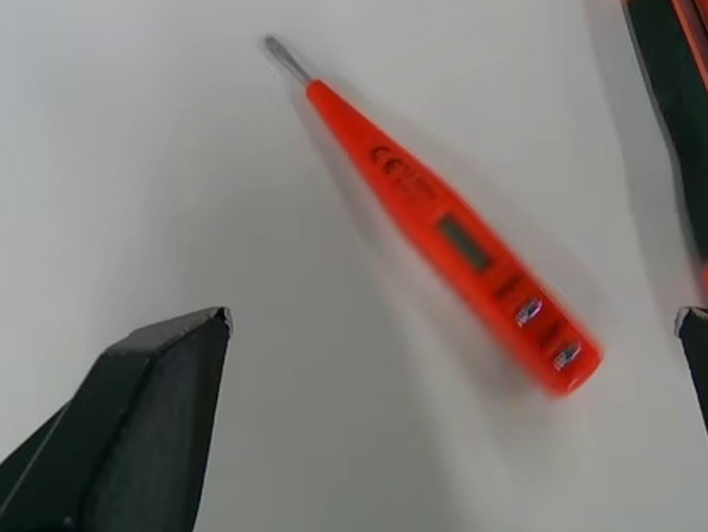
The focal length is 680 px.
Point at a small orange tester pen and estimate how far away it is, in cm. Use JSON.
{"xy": [503, 294], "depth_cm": 16.6}
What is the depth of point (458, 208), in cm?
16.8
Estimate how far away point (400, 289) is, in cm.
16.7
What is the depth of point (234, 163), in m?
0.164
